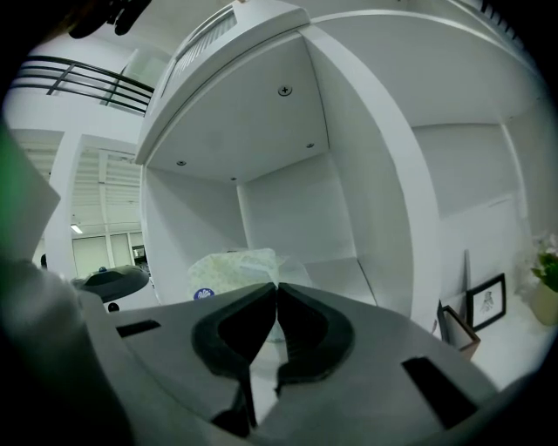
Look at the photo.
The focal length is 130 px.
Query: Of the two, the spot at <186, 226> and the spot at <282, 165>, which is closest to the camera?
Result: The spot at <186, 226>.
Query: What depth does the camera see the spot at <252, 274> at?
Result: 4.8 in.
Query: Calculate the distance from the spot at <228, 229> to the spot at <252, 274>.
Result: 7.8 in.
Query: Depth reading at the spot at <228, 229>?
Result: 11.6 in.
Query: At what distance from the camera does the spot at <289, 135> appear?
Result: 7.2 in.
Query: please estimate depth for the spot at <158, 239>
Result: 6.0 in.
